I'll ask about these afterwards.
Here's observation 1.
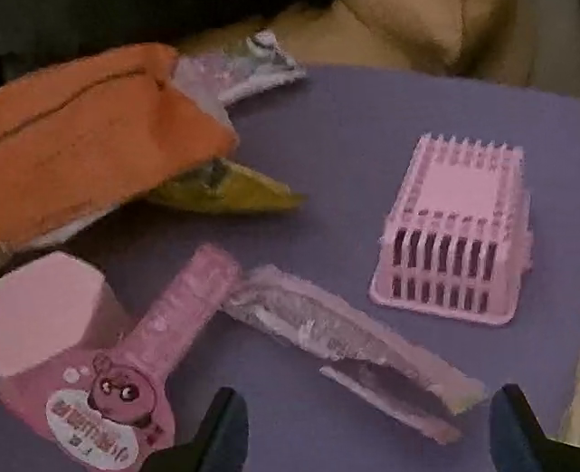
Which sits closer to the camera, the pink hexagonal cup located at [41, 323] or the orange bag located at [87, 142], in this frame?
The pink hexagonal cup
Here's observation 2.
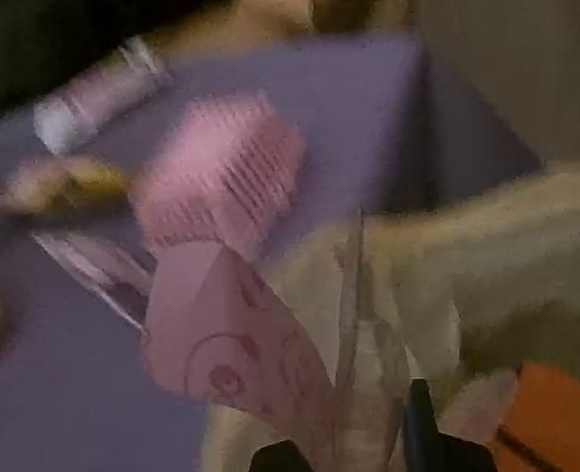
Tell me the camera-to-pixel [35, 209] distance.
Approx. 316mm
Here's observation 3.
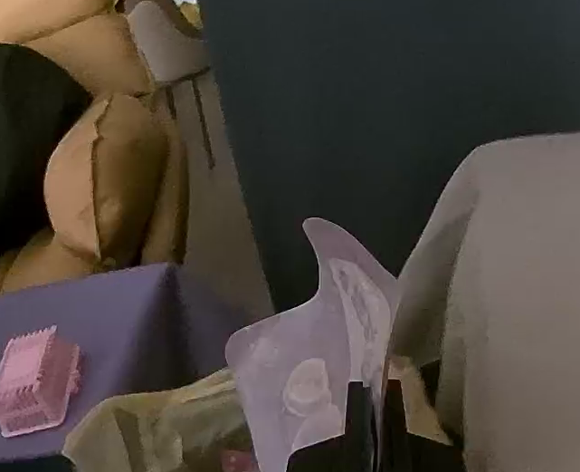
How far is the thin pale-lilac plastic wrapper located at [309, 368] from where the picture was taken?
Approx. 150mm
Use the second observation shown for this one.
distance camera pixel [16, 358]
Approx. 247mm
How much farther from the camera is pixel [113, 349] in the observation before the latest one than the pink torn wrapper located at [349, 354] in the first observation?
49mm
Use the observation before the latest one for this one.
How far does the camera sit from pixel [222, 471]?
Approx. 152mm
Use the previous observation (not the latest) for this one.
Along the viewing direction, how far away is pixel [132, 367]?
Approx. 217mm
